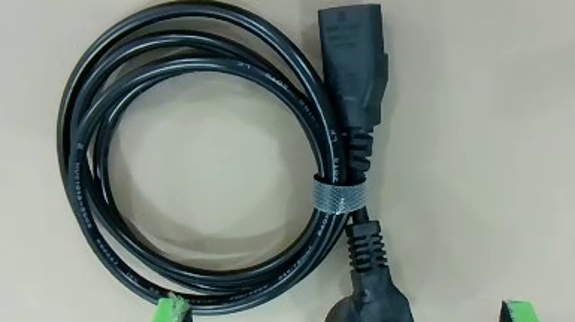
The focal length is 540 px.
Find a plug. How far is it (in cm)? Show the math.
Location: (350, 29)
Opposite edges: (349, 7), (362, 130)
Apparent size = sqrt((362 - 349)^2 + (130 - 7)^2) = 124 px
Actual size ≈ 4.4 cm
Depth = focal length * actual size / apparent size = 540 * 4.4 / 124 = 19.2 cm
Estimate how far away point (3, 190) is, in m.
0.230
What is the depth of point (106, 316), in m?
0.253
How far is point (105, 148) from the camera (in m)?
0.216
